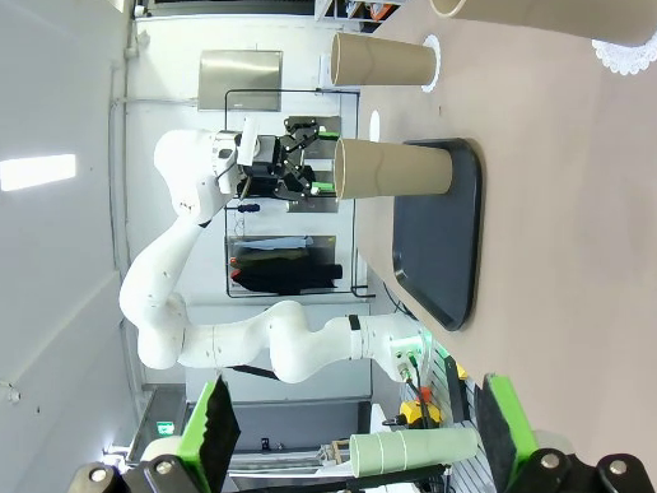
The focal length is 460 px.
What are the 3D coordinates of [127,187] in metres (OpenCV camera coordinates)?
(-1.931, -0.570, 4.118)

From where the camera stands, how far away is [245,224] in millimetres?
4330

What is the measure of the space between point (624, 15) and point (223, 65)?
4330mm

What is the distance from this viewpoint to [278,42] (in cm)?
414.5

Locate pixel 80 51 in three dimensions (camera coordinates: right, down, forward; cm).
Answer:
(-183.8, -144.6, 284.8)

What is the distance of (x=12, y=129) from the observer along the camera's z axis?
6.776 feet

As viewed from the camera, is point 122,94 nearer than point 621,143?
No

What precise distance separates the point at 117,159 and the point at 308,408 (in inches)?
134.32

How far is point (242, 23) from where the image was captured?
4.060 meters

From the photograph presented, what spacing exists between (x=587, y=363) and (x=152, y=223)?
4.343 m

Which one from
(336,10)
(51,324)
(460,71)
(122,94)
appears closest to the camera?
(460,71)

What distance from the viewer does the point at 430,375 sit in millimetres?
1095

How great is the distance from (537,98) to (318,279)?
3.957 metres

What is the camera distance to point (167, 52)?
396.3cm

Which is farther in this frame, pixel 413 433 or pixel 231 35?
pixel 231 35

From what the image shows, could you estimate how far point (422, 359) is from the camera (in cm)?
110.1

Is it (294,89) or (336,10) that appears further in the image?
(294,89)

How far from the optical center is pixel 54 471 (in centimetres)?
233.0

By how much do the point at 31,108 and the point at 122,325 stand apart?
2505 millimetres

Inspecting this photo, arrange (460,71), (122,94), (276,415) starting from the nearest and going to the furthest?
1. (460,71)
2. (122,94)
3. (276,415)

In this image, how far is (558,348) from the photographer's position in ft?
1.281

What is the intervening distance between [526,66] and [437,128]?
0.259 metres

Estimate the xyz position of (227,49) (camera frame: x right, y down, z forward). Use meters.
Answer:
(-0.980, -1.894, 4.067)
